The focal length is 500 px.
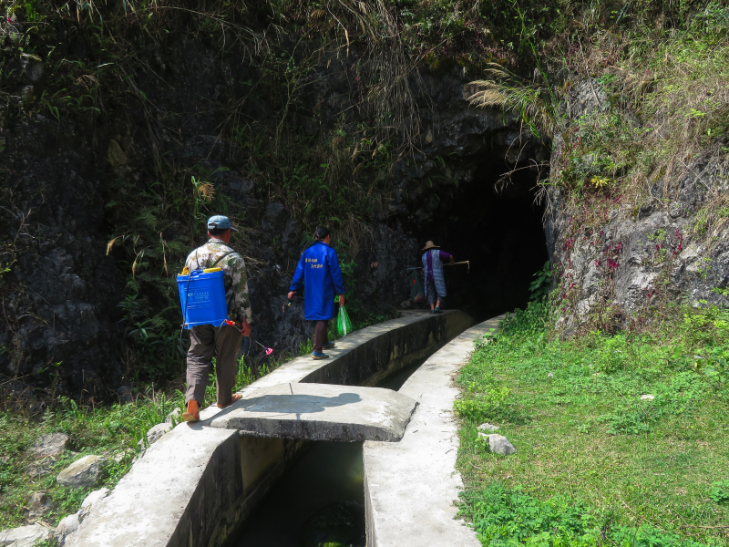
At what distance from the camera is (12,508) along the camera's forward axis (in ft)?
13.5

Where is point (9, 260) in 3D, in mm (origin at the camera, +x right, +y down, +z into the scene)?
(-4252, -159, 6024)

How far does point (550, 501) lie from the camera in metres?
2.73

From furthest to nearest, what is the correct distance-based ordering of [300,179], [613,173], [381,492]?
1. [300,179]
2. [613,173]
3. [381,492]

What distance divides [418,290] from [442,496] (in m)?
8.45

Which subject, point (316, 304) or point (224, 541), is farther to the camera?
point (316, 304)

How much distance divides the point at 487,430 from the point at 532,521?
129cm

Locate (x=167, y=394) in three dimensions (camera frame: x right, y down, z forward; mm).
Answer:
(-2645, 1619, 6714)

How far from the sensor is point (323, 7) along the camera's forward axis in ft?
30.7

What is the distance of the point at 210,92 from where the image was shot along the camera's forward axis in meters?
8.86

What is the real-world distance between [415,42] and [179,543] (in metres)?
9.17

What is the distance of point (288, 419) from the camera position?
4055 millimetres

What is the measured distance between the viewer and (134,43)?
308 inches

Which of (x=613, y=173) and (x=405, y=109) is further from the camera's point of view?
(x=405, y=109)

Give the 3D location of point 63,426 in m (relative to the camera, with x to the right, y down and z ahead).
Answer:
(-3.18, 1.61, 5.30)

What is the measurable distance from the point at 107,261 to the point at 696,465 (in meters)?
7.13

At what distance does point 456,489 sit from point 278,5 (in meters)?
8.89

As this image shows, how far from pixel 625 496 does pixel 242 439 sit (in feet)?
9.42

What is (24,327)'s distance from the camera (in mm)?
5967

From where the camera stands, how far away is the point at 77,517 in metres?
3.23

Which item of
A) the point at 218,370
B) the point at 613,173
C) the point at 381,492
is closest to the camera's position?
the point at 381,492

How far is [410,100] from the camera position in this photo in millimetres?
9653

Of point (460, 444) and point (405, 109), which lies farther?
point (405, 109)
